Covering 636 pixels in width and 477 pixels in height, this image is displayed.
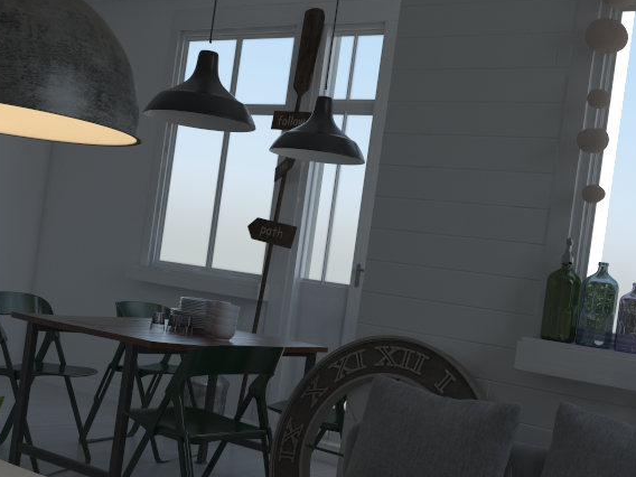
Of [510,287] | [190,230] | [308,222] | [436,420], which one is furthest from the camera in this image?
[190,230]

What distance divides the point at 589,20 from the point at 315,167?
12.8 ft

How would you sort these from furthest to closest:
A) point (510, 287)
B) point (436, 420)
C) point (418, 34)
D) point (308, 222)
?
1. point (308, 222)
2. point (418, 34)
3. point (510, 287)
4. point (436, 420)

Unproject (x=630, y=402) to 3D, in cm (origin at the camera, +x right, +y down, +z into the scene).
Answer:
(121, 63, 386)

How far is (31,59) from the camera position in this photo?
181 cm

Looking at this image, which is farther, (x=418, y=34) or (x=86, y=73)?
(x=418, y=34)

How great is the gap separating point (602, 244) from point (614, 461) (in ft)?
3.38

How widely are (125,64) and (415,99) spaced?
105 inches

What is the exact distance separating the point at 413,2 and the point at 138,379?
320 cm

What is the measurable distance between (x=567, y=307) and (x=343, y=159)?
1868 mm

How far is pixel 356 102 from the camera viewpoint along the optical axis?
7.65 meters

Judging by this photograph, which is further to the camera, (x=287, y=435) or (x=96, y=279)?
(x=96, y=279)

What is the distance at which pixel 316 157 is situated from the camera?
6969 millimetres

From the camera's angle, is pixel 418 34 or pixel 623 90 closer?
pixel 623 90

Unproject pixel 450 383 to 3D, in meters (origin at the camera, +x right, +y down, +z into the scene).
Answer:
(0.56, 0.61, 4.20)

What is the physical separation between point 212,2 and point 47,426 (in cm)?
383

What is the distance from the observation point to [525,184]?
4202mm

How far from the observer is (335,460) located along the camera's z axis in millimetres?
7156

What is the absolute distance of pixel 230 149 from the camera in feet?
27.4

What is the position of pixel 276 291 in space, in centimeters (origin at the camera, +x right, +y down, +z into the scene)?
(-33, 42, 782)

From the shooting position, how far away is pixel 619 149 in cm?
406

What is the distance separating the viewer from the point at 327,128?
21.4 feet

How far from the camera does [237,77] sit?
8.39 m
